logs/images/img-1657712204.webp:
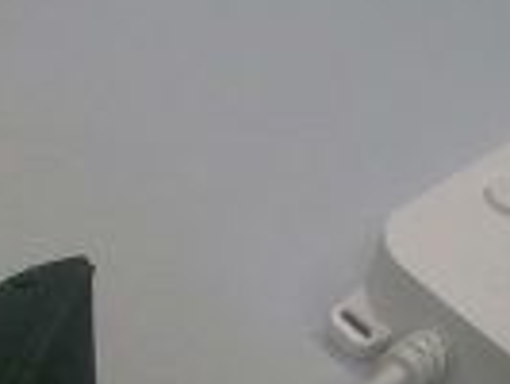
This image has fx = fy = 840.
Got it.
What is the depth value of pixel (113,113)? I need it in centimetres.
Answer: around 29.9 centimeters
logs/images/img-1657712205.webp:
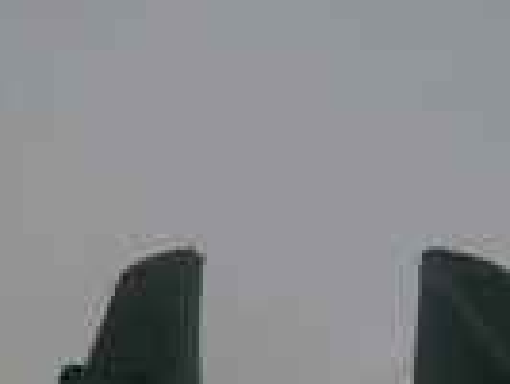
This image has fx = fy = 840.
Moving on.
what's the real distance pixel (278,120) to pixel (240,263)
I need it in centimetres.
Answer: around 8.2 centimeters
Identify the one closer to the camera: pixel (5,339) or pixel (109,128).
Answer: pixel (5,339)
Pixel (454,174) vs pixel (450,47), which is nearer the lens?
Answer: pixel (454,174)
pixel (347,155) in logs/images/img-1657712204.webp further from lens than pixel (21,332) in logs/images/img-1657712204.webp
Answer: yes
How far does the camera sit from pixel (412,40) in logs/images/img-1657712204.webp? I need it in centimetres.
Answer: around 35.2 centimeters
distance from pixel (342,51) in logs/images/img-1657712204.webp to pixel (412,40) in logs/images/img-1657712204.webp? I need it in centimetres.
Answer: around 3.2 centimeters
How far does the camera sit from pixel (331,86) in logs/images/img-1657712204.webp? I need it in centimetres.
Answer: around 32.3 centimeters
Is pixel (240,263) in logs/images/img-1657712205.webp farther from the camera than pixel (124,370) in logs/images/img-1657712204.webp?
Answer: yes
